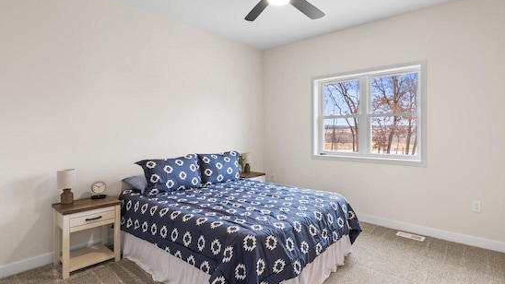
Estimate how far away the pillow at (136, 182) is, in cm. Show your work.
Opposite edges: (122, 181), (146, 181)
Actual span: about 26.9 cm
Apparent span = 146 - 122 = 24 px
Focal length: about 280 px
Depth = focal length * actual span / apparent span = 280 * 26.9 / 24 = 313.8 cm
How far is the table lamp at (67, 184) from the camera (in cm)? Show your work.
Opposite edges: (66, 169), (66, 204)
Actual span: about 32.9 cm
Apparent span = 204 - 169 = 35 px
Depth = focal length * actual span / apparent span = 280 * 32.9 / 35 = 263.2 cm
